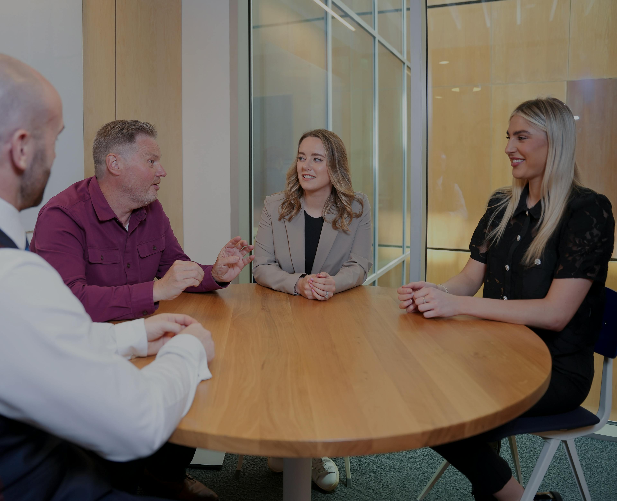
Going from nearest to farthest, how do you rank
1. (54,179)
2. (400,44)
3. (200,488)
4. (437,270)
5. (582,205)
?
(582,205)
(200,488)
(54,179)
(437,270)
(400,44)

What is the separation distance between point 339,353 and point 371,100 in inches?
143

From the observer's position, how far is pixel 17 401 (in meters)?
0.84

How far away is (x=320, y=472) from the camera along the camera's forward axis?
2.31 meters

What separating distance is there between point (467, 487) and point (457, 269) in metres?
1.38

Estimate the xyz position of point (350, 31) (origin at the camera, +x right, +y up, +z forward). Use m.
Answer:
(0.35, 1.85, 4.16)

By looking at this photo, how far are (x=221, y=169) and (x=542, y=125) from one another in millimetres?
2274

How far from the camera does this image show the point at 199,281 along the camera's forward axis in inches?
71.2

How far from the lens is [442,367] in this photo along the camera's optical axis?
4.11ft

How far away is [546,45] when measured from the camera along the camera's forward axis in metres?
2.87

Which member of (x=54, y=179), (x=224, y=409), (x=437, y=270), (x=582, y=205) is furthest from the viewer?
(x=437, y=270)

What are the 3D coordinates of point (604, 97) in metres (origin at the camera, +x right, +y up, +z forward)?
(1.67, 0.86, 2.79)

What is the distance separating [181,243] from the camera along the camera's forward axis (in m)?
3.71

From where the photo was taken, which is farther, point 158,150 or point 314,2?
point 314,2

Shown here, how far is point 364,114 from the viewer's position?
4438mm

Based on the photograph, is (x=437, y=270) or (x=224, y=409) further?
(x=437, y=270)

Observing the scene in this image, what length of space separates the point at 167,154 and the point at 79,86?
2.76 feet

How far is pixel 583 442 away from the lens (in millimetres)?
2848

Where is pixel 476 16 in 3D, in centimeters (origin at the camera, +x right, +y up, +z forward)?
(103, 144, 304)

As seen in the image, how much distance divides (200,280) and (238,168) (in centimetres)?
182

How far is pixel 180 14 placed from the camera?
11.5 ft

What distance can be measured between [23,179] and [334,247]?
1690mm

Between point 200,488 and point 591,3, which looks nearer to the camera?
point 200,488
